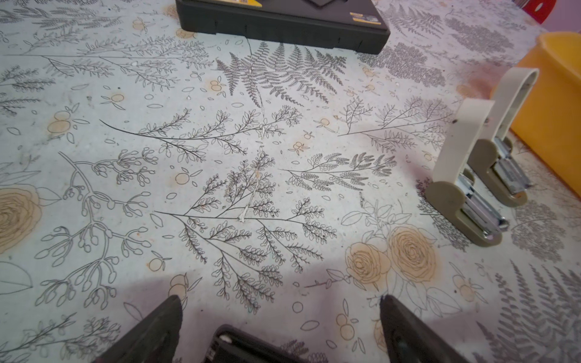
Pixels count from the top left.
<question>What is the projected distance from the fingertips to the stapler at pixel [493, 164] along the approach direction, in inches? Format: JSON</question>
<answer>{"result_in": 4.7}</answer>
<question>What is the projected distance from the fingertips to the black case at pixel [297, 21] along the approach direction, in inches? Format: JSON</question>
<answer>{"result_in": 8.6}</answer>
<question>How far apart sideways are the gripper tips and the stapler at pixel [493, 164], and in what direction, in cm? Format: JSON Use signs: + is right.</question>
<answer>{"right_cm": 20.2}</answer>
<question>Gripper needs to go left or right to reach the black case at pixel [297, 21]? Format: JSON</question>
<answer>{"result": "right"}</answer>
